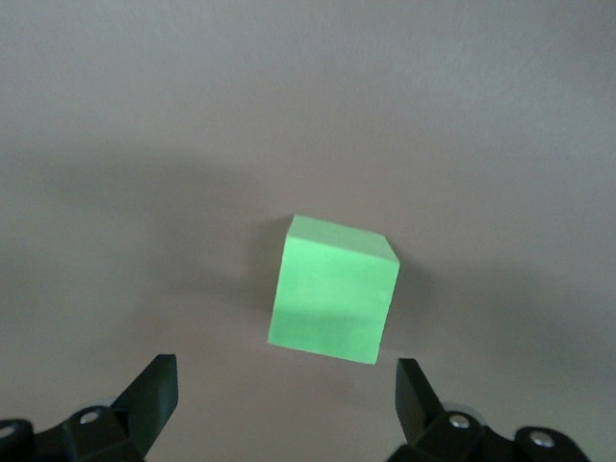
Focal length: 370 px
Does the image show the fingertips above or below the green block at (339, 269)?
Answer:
The fingertips appear below the green block at (339, 269) in the image.
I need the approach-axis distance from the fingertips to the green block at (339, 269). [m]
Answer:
I'd say 0.020 meters.
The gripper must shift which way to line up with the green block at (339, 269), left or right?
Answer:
Right for the green block at (339, 269).
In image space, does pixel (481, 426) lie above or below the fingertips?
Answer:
Pixel (481, 426) appears below the fingertips in the image.
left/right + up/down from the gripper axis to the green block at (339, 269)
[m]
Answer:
Move the gripper 0.024 meters right and 0.044 meters up.
